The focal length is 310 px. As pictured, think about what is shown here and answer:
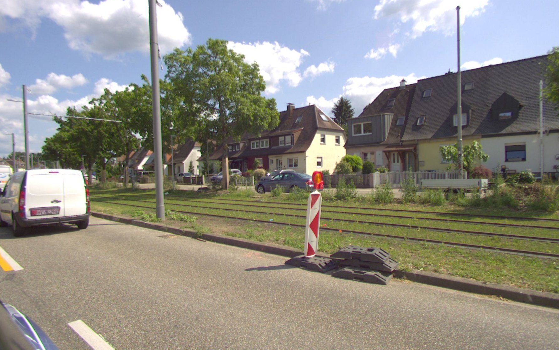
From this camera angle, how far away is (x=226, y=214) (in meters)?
13.3

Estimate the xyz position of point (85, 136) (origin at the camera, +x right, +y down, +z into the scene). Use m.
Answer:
(-27.16, -5.21, 44.33)

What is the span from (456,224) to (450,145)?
18761 millimetres

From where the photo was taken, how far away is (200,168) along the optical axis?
169 ft

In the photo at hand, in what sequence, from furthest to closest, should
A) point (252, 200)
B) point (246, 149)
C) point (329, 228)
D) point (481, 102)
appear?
point (246, 149)
point (481, 102)
point (252, 200)
point (329, 228)

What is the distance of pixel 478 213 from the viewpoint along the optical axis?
10.8 metres

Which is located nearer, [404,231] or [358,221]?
[404,231]

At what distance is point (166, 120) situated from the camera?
33819mm

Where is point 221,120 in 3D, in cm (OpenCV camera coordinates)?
(-433, -394, 2357)

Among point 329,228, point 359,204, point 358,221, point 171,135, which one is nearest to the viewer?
point 329,228

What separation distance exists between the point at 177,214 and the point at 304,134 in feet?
86.4

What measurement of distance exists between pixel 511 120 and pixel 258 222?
85.7 feet

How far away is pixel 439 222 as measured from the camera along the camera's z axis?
9.78 m

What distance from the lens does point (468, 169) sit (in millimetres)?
22264

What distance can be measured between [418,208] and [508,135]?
15.3 m

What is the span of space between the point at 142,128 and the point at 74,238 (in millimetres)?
25136

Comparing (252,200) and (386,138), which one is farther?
(386,138)

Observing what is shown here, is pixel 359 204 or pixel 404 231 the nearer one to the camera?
pixel 404 231

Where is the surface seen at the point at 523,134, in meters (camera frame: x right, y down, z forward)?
(17.09, -2.79, 21.89)

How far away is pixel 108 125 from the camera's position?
42.7 meters

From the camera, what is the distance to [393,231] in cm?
837

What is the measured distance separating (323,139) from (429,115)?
12.8 metres

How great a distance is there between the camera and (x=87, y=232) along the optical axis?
29.2 feet
